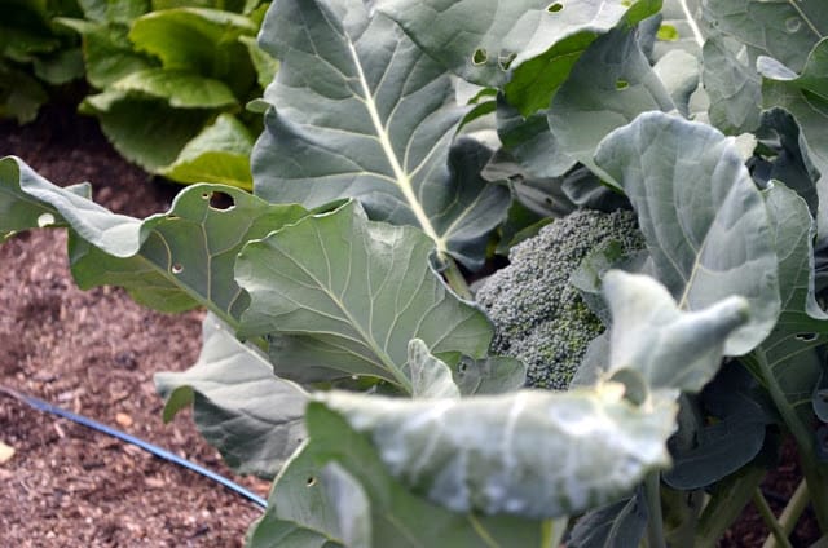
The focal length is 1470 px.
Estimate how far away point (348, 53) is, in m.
1.277
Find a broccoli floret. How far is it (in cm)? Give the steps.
Pixel: (551, 296)
Endpoints: (527, 383), (593, 210)
Size in pixels = sqrt((593 - 527)**2 + (383 - 210)**2) = 185 px
Physical size ~ 14.6 cm
Distance = focal length * physical size / size in pixels = 1470 * 14.6 / 185 = 116.0 cm
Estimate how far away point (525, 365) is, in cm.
111.8
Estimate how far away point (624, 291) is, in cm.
82.9
